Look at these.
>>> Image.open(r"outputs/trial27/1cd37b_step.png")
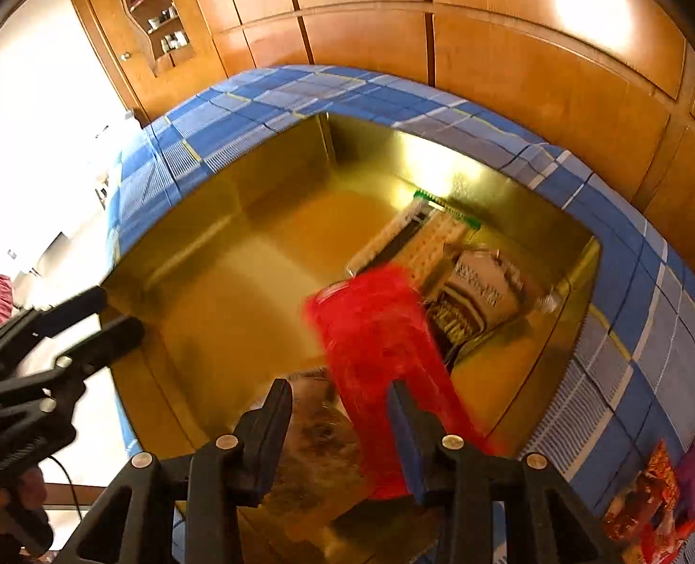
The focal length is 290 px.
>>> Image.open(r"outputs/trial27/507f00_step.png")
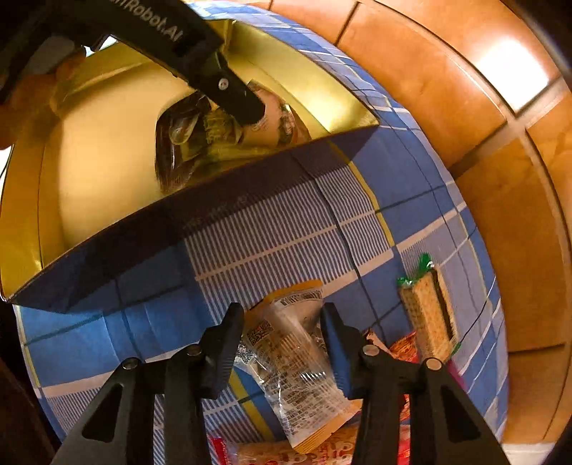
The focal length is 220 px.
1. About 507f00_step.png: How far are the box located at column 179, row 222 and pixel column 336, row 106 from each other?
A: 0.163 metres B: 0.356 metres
A
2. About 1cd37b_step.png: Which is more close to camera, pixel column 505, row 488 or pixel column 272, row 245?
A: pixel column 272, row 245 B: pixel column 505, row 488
B
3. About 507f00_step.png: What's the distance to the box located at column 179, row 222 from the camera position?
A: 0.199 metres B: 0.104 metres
B
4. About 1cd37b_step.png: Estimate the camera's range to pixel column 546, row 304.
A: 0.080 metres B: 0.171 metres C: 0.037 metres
B
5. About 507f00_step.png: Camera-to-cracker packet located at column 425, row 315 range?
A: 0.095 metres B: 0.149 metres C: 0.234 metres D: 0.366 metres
B
